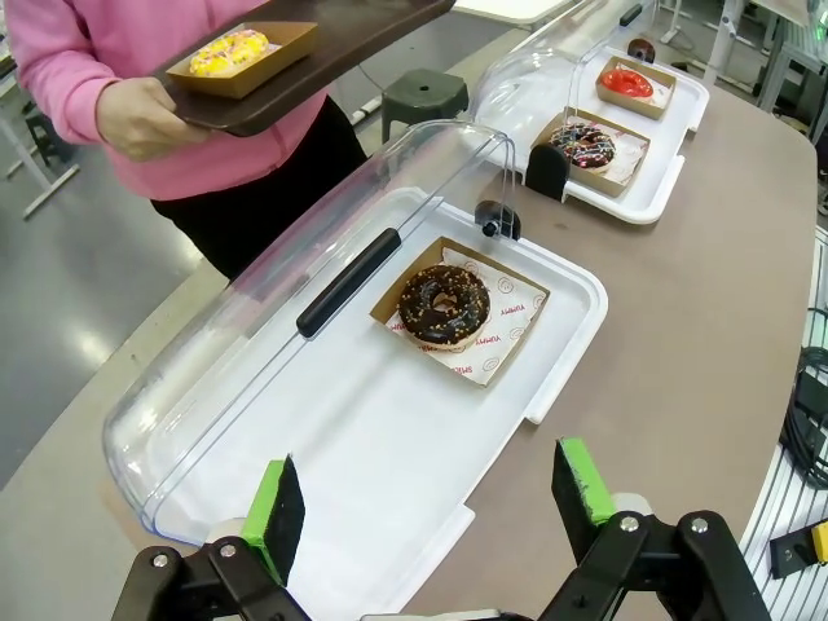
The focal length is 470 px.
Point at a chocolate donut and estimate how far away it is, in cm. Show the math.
Pixel: (444, 304)
Edge pixels: (404, 286), (482, 325)
Apparent size = √((482 - 404)² + (325 - 286)²) = 87 px
True size ≈ 9.1 cm
Distance from the camera = focal length · true size / apparent size = 470 · 9.1 / 87 = 49.2 cm
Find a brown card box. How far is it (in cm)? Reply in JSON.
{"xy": [588, 177], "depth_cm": 56.5}
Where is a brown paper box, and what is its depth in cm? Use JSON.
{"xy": [608, 96], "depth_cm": 67.1}
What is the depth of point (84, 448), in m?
1.417
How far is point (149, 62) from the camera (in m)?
0.409
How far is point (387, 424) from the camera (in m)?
0.445
